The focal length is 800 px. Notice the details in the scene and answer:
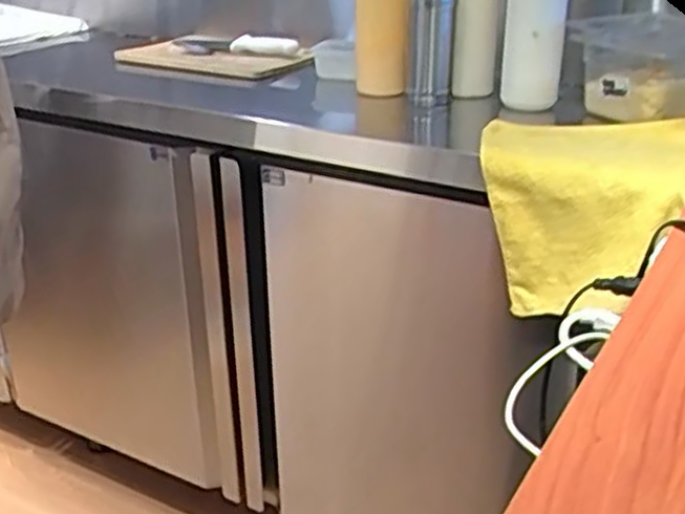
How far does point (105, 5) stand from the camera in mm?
1894

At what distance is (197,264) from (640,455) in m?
0.933

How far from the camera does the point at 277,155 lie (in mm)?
1032

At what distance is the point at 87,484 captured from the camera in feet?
5.336

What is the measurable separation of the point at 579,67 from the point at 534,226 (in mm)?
295

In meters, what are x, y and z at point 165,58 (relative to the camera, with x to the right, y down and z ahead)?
(-0.294, -0.330, 1.326)

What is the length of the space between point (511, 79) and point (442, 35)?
107mm

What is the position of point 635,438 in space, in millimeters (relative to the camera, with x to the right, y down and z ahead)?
(114, 71, 309)

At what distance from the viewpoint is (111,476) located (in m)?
1.662

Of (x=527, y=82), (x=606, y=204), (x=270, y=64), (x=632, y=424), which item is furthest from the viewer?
(x=270, y=64)

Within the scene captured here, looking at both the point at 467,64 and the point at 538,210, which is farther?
the point at 467,64

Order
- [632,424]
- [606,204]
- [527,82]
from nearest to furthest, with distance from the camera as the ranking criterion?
[632,424] → [606,204] → [527,82]

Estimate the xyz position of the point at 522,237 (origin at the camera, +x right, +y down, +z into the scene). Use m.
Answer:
(0.194, -0.021, 0.856)

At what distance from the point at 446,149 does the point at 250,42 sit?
0.421m

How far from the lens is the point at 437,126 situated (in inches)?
42.63

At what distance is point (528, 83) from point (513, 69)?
2.6cm

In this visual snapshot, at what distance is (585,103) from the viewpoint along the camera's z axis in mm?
1001

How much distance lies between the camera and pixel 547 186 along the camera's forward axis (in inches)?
32.35

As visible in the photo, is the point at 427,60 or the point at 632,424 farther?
the point at 427,60

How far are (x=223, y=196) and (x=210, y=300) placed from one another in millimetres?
175

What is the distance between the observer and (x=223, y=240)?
44.19 inches

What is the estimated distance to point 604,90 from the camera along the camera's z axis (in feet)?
3.165

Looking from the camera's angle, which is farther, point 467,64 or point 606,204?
point 467,64
